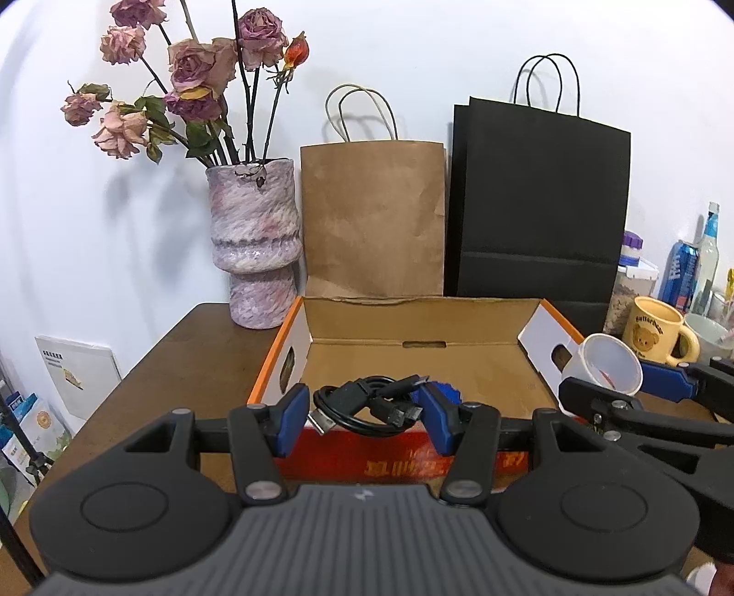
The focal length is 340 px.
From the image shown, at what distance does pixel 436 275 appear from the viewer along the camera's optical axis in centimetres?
48.1

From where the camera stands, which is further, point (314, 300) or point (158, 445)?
point (314, 300)

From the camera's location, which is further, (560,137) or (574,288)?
(574,288)

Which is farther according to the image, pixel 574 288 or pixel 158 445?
pixel 574 288

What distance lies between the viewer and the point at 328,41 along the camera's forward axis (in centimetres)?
41.0

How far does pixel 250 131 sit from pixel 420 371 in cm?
36.0

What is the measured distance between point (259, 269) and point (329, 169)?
172 mm

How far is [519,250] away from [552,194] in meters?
0.090

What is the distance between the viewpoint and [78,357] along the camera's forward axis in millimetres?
715

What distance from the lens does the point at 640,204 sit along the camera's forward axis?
47.0 centimetres

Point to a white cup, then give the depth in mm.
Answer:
[601,365], 168 mm

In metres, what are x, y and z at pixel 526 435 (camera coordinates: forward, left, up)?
(0.094, -0.051, -0.041)

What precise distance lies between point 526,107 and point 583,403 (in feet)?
1.240

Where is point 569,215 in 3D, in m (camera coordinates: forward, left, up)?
(0.392, -0.275, 0.122)

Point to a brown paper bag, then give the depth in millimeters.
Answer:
(374,220), 465 millimeters

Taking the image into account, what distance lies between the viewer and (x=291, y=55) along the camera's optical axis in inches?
9.53

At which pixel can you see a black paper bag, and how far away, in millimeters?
(537, 211), 397 millimeters

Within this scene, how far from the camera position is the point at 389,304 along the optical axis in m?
0.437

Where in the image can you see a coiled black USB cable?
[367, 406]

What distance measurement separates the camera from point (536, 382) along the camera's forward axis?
0.374 meters

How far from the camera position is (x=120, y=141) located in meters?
0.287

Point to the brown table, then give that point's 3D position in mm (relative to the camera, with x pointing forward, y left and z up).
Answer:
(184, 362), at (411, 243, -76)

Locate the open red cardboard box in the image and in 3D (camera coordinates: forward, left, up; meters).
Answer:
[413,463], at (0.243, -0.037, -0.121)
